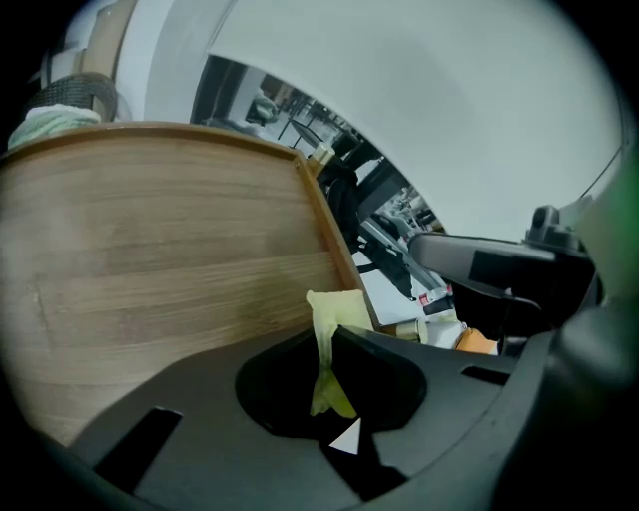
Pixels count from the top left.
1. Depth of the yellow cloth at (336,311) from the viewer?
Around 111 millimeters.
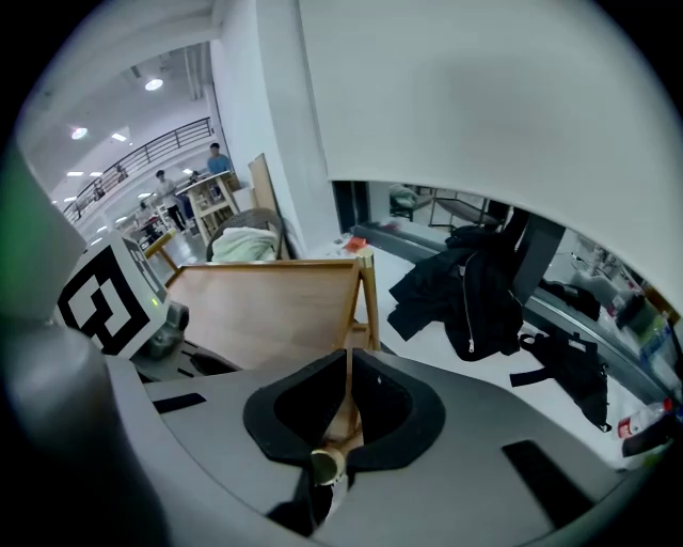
2. Depth of the black jacket at (470,283) from the viewer?
Around 417 millimeters.
